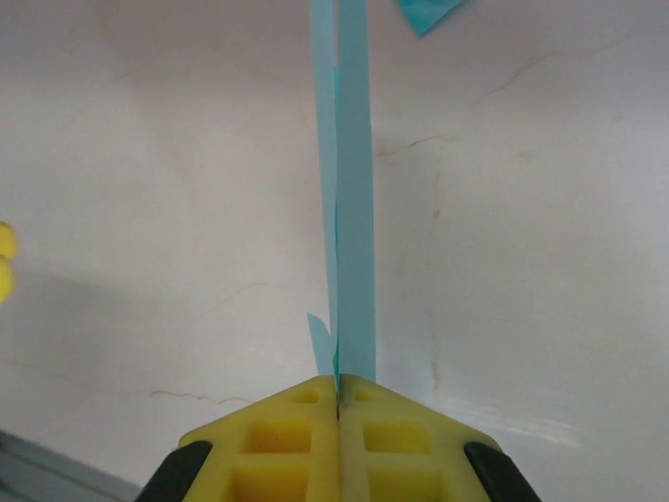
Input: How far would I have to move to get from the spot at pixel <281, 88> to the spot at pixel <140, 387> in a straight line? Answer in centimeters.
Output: 19.8 centimeters
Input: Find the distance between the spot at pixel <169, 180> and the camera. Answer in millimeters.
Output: 238 millimeters
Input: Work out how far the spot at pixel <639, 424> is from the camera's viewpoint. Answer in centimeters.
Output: 17.1 centimeters
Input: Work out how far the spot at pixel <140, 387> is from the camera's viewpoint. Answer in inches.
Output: 10.0 inches
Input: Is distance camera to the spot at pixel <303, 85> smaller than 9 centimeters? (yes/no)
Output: No
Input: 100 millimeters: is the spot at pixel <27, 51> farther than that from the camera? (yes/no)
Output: Yes
